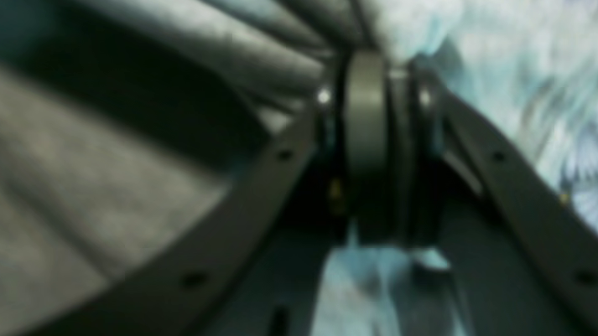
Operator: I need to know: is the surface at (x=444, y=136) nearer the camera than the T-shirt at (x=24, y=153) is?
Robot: yes
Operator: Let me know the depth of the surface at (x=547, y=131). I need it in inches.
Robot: 6.4 in
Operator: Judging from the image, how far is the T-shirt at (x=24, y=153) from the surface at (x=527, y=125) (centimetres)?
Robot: 15.6 cm
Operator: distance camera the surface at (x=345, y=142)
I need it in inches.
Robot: 3.8 in
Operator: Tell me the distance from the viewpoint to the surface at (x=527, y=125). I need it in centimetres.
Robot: 15.6 cm
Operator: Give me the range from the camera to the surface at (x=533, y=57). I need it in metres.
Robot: 0.155 m
